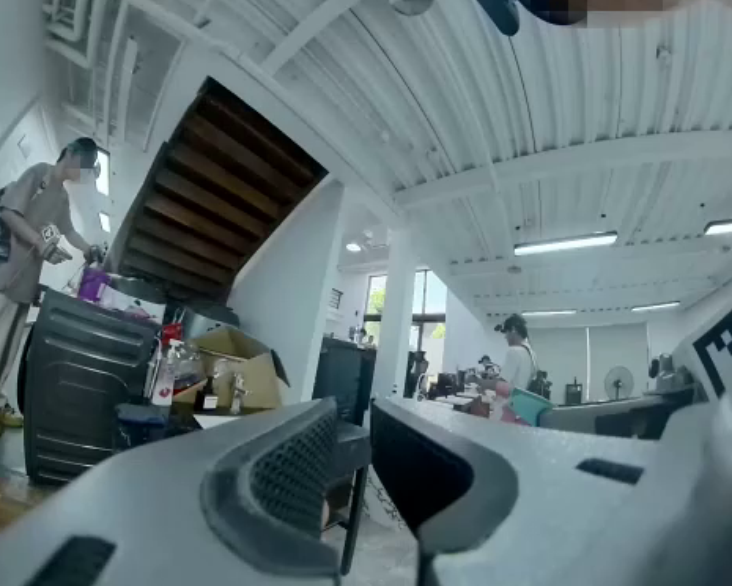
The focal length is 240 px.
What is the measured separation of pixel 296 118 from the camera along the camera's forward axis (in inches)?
53.71

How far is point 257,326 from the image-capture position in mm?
2110

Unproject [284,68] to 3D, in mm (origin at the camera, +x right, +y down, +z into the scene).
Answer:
(-529, -1526, 1176)

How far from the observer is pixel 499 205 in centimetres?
199.1

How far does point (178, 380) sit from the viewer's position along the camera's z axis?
91.5 centimetres

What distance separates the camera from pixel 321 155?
5.542 feet

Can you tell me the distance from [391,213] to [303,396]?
1.854m

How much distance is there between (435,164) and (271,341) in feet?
6.983

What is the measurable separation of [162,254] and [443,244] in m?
3.504

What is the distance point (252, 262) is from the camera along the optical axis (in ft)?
8.555

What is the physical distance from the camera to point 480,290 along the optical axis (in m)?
4.525

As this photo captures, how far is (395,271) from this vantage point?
2459mm

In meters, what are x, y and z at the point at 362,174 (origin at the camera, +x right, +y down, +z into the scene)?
(-0.017, -1.004, 1.871)

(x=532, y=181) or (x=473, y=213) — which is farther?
(x=473, y=213)

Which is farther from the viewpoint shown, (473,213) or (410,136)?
(473,213)

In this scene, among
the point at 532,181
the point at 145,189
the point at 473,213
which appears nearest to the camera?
the point at 145,189

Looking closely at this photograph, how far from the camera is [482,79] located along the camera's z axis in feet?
3.792

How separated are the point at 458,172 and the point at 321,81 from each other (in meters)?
1.387

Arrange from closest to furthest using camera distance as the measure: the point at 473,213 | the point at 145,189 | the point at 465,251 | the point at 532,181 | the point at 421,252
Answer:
the point at 145,189
the point at 532,181
the point at 473,213
the point at 421,252
the point at 465,251

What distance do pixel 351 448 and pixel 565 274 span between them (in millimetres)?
4341

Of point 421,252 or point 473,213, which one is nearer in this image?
point 473,213

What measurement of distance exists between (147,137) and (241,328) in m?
2.105

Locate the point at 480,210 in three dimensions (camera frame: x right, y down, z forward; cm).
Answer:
(129.2, -91.2, 245.3)
